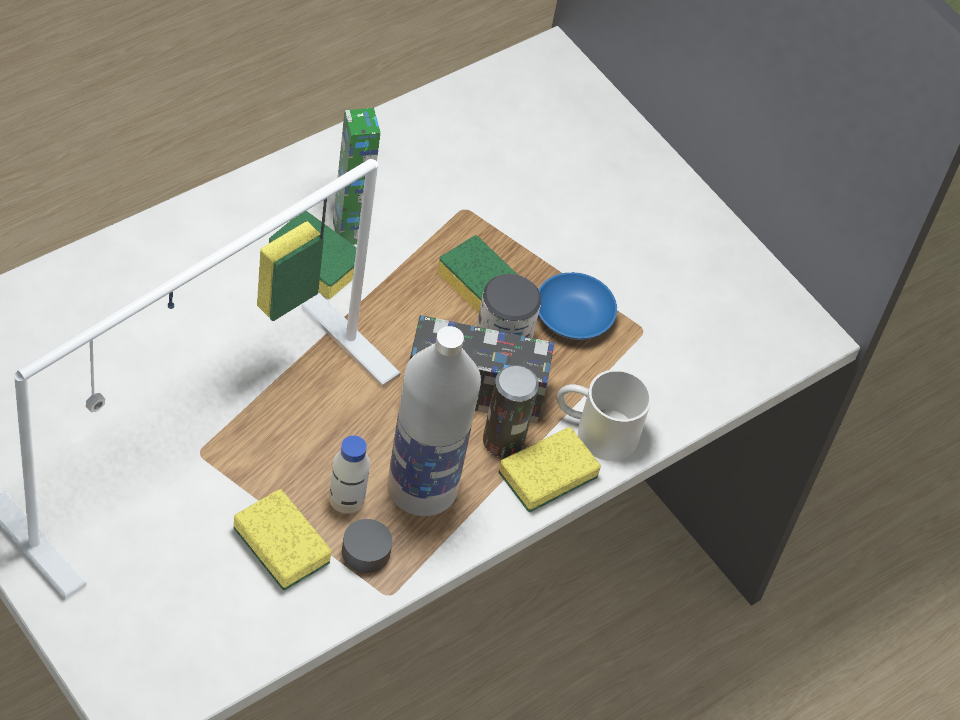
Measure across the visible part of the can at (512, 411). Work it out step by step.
True span ≈ 5.1 cm
Endpoints: (489, 406), (530, 416)
Apparent span = √((530 − 489)² + (416 − 406)²) = 42 px
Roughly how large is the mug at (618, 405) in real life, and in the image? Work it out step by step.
True span ≈ 10.4 cm
Endpoints: (578, 432), (647, 387)
Apparent span = √((647 − 578)² + (432 − 387)²) = 82 px
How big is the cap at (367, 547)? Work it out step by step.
True span ≈ 6.5 cm
Endpoints: (367, 519), (367, 572)
Apparent span = 572 − 519 = 53 px
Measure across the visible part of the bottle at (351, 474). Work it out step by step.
True span ≈ 4.3 cm
Endpoints: (332, 472), (367, 476)
Apparent span = √((367 − 332)² + (476 − 472)²) = 35 px
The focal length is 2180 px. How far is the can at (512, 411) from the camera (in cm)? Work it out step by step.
Distance = focal length × true span ÷ apparent span = 2180 × 5.1 ÷ 42 = 264.7 cm
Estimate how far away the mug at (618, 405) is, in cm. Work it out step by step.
Distance = focal length × true span ÷ apparent span = 2180 × 10.4 ÷ 82 = 276.5 cm
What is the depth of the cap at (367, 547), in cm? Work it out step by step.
Distance = focal length × true span ÷ apparent span = 2180 × 6.5 ÷ 53 = 267.4 cm
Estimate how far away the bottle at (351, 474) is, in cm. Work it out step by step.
Distance = focal length × true span ÷ apparent span = 2180 × 4.3 ÷ 35 = 267.8 cm
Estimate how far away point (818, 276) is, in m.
2.909
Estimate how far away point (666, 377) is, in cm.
283.0
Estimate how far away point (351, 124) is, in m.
2.721
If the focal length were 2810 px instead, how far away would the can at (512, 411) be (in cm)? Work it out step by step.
Distance = focal length × true span ÷ apparent span = 2810 × 5.1 ÷ 42 = 341.2 cm
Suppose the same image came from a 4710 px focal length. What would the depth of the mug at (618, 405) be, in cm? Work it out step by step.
Distance = focal length × true span ÷ apparent span = 4710 × 10.4 ÷ 82 = 597.4 cm
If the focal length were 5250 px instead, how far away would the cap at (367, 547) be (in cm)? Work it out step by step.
Distance = focal length × true span ÷ apparent span = 5250 × 6.5 ÷ 53 = 643.9 cm
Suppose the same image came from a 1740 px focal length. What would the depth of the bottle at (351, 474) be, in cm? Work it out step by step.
Distance = focal length × true span ÷ apparent span = 1740 × 4.3 ÷ 35 = 213.8 cm
